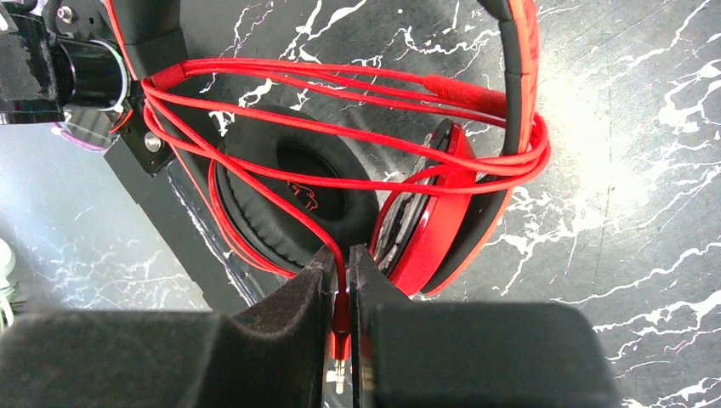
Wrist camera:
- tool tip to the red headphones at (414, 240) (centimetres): 3.0
